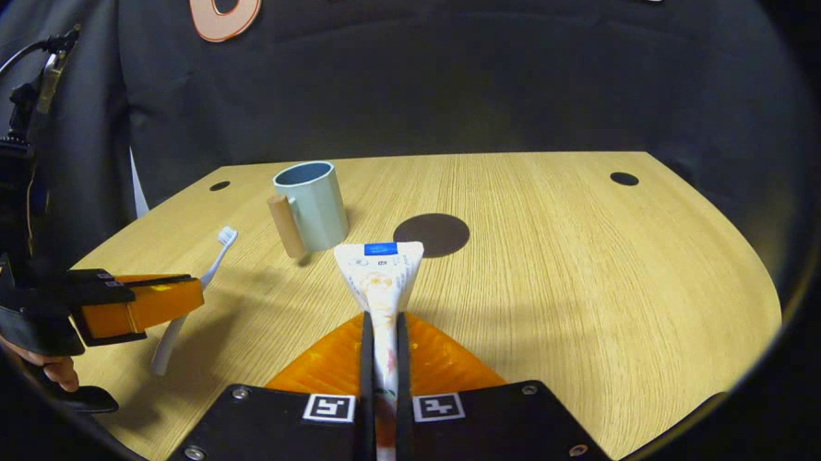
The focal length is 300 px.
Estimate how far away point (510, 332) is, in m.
0.198
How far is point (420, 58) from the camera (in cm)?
46.9
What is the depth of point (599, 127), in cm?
43.5
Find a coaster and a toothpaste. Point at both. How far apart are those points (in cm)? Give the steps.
Coaster: pixel (433, 234), depth ≈ 34.7 cm
Toothpaste: pixel (379, 277), depth ≈ 15.1 cm
Difference across the image ≈ 6.4 cm
Depth difference = 34.7 − 15.1 = 19.6 cm
Total distance = √(difference across the image² + depth difference²) = √(6.4² + 19.6²) = 20.6 cm
